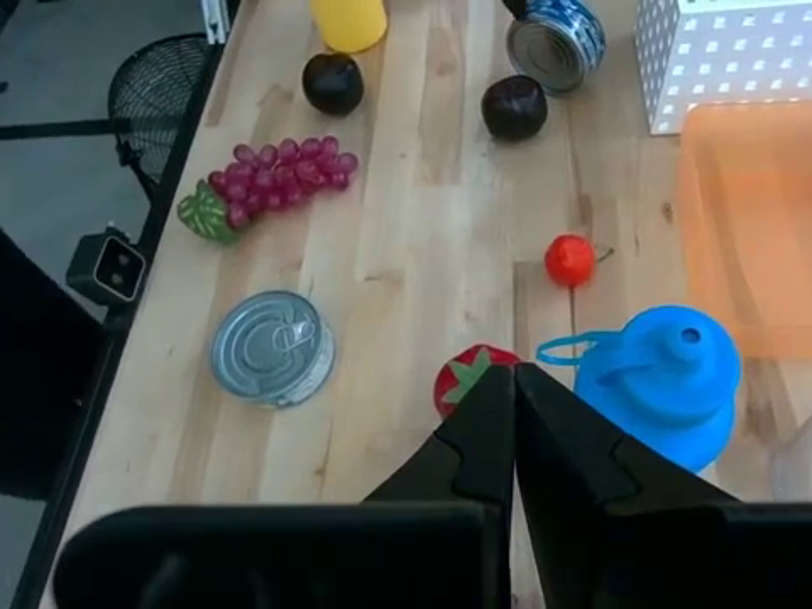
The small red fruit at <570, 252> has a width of 0.036m.
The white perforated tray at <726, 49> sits 0.405m from the camera.
